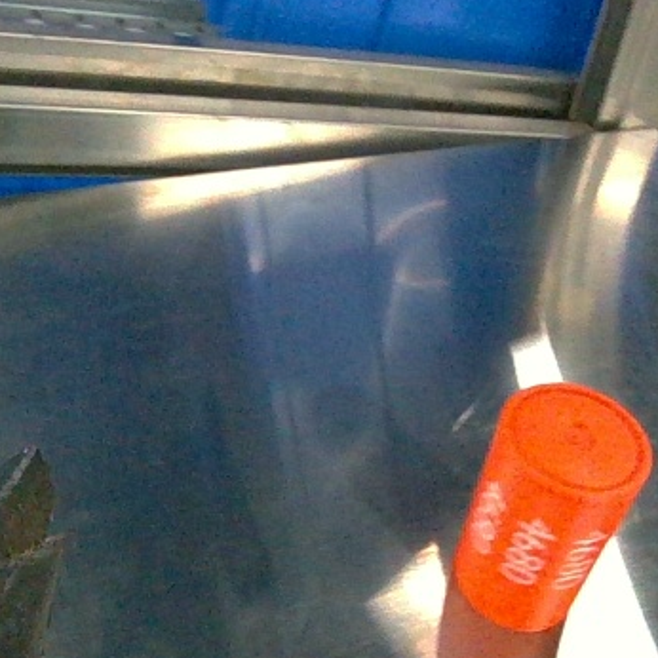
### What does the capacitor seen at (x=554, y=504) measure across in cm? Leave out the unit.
4.4

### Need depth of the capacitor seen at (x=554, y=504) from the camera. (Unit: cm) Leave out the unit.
23.3

